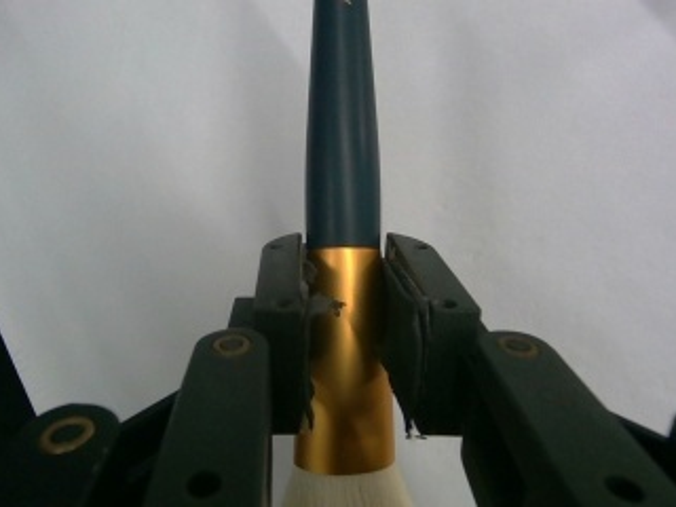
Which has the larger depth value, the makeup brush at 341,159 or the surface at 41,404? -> the surface at 41,404
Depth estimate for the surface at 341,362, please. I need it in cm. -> about 9.2 centimetres
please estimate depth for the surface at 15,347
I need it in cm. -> about 16.7 centimetres
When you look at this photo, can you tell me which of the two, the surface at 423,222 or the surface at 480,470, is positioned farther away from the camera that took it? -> the surface at 423,222
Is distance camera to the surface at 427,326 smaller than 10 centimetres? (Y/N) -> Y
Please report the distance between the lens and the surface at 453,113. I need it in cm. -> about 17.9 centimetres
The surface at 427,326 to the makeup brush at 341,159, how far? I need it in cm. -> about 3.9 centimetres
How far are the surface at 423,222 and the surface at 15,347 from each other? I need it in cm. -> about 16.3 centimetres
